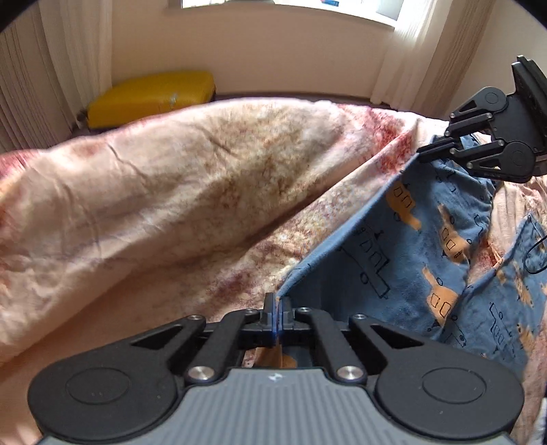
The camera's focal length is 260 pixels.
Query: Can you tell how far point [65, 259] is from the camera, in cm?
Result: 16.1
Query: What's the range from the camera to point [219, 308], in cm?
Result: 20.4
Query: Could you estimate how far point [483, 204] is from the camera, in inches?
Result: 11.6
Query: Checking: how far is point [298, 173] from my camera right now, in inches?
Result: 10.2
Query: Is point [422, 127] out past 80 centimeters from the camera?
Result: nope
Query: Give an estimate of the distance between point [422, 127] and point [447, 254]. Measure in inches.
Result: 9.0
